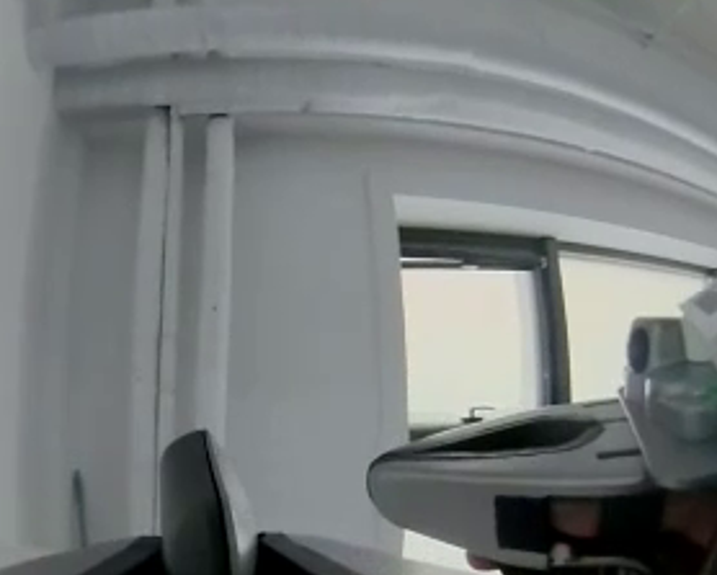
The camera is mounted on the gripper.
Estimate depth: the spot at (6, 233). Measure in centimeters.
65.7 centimeters.

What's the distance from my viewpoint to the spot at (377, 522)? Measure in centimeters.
120.1 centimeters.

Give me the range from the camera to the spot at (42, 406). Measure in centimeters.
78.3 centimeters.

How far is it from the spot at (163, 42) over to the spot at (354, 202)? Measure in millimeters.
815 millimeters.

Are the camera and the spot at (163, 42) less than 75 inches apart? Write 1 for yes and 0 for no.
1

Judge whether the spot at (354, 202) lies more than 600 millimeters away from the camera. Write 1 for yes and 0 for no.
1

